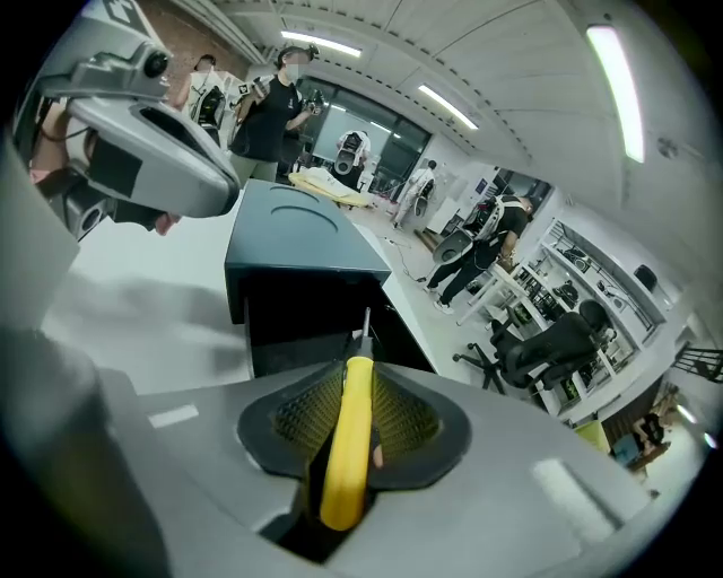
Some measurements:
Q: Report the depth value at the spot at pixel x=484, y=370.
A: Approximately 122.7 centimeters
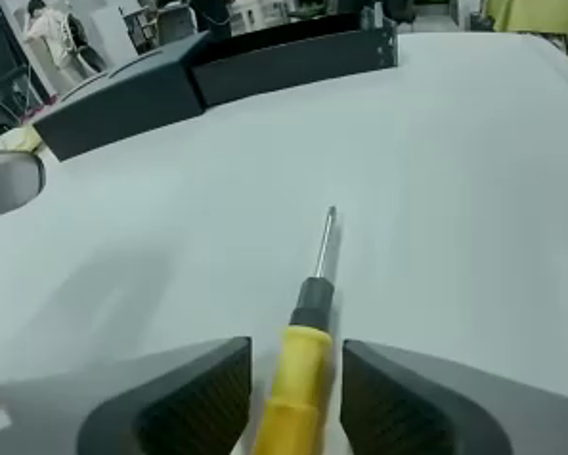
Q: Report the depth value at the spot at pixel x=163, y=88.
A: Approximately 28.3 centimeters
